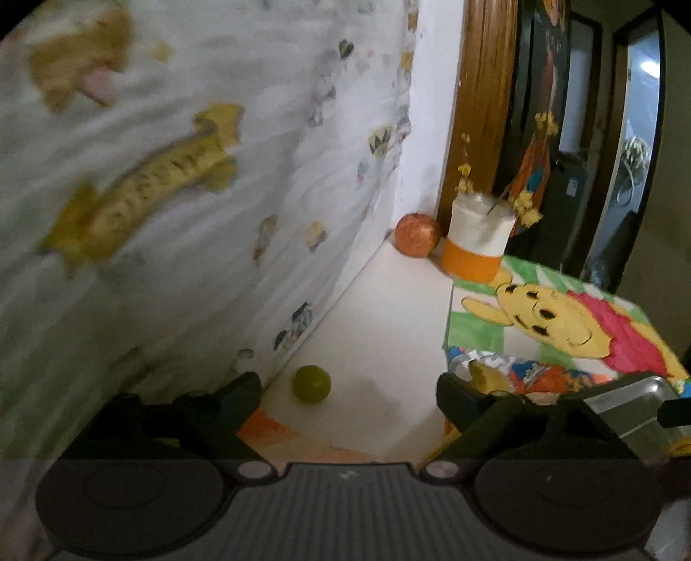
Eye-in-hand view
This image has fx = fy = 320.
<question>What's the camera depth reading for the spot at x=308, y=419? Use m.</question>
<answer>0.201</answer>
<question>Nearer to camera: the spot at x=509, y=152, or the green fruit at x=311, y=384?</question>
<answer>green fruit at x=311, y=384</answer>
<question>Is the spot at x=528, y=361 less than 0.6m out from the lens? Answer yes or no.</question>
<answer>yes</answer>
